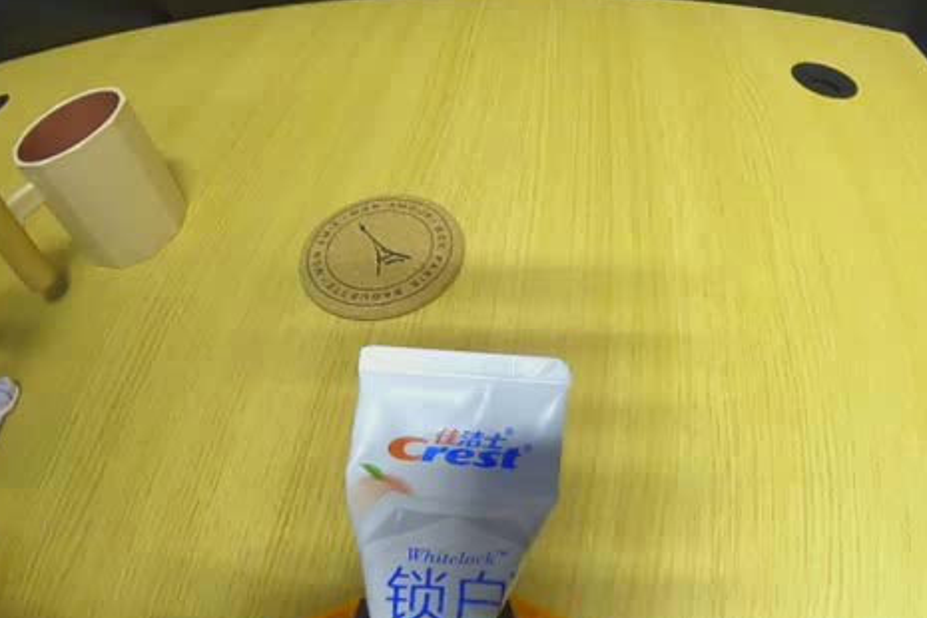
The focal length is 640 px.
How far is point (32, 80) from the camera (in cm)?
60.8
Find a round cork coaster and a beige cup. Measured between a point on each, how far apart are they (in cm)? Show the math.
Round cork coaster: at (383, 260), depth ≈ 35.8 cm
Beige cup: at (90, 160), depth ≈ 32.2 cm
Difference across the image ≈ 18.2 cm
Depth difference = 35.8 - 32.2 = 3.6 cm
Total distance = √(difference across the image² + depth difference²) = √(18.2² + 3.6²) = 18.6 cm
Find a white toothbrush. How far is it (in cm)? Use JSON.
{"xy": [0, 389], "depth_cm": 33.3}
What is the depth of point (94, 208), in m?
0.346
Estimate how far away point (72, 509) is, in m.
0.289
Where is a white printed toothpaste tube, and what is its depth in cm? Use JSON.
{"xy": [463, 409], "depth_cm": 13.1}
